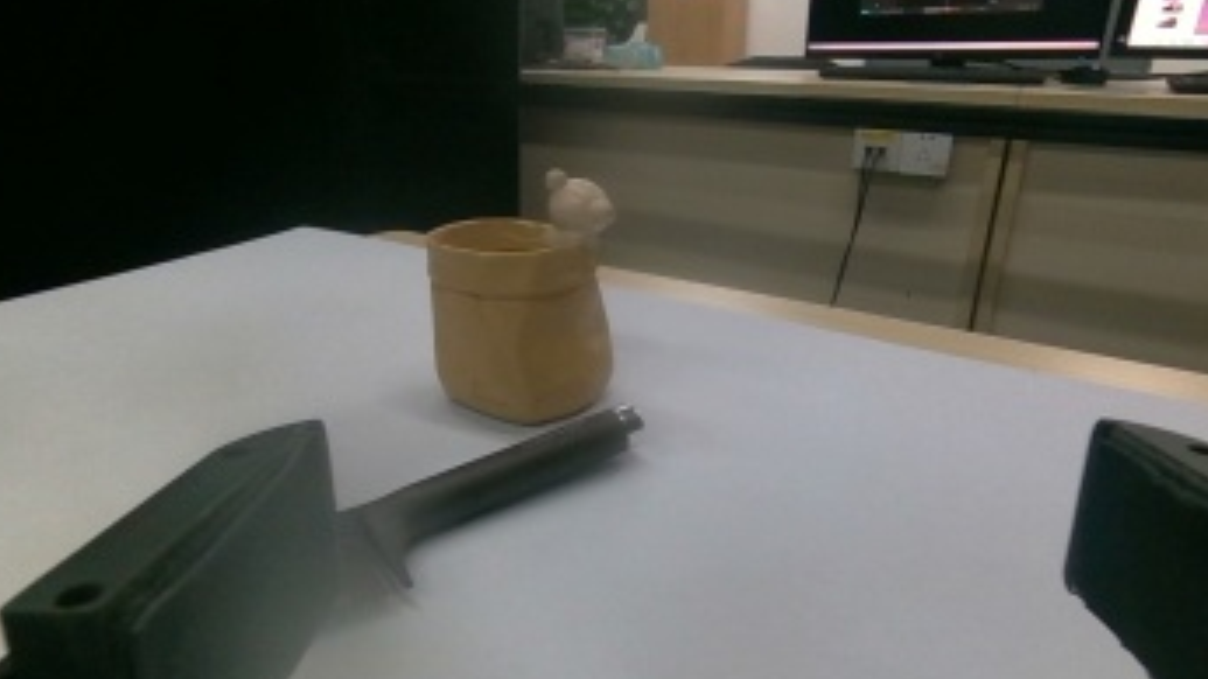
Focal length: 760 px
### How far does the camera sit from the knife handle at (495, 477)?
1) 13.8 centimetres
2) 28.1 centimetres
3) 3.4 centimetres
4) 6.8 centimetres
2

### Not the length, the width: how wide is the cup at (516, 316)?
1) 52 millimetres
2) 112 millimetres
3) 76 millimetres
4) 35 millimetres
3

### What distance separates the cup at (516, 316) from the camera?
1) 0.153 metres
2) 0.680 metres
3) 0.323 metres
3

